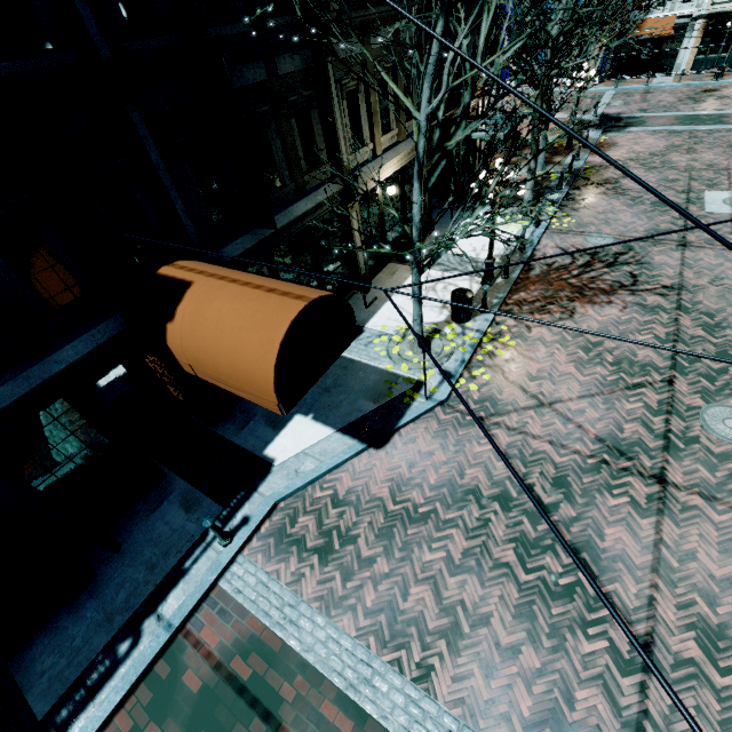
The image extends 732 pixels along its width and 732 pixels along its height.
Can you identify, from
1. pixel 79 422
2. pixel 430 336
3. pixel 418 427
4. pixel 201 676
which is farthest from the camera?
pixel 430 336

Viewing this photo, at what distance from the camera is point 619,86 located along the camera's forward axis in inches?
1137

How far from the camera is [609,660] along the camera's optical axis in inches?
203

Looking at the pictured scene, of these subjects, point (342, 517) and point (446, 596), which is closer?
point (446, 596)

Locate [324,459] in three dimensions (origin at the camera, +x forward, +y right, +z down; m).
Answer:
(8.08, -0.92, 2.06)

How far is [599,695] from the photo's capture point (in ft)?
16.2

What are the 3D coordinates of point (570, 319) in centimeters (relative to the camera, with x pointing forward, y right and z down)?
(1040, 580, -132)

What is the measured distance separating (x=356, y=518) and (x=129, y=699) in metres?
4.34

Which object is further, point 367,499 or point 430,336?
point 430,336

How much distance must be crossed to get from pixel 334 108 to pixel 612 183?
1409 centimetres

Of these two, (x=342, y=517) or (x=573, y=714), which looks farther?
(x=342, y=517)

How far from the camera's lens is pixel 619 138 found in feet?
67.6

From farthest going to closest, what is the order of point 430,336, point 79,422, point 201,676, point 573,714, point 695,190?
point 695,190, point 430,336, point 79,422, point 201,676, point 573,714

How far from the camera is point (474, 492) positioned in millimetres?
7199

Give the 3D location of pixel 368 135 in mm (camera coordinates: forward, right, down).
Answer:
(10906, 85, -6868)

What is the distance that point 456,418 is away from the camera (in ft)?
28.0

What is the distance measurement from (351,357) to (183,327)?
5358mm

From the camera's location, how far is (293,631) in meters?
5.96

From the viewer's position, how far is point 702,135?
19.1 metres

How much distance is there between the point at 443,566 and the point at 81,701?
19.5 feet

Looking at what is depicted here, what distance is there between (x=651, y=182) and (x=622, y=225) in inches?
181

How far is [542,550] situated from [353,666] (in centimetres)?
358

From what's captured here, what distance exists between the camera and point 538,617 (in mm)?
5641
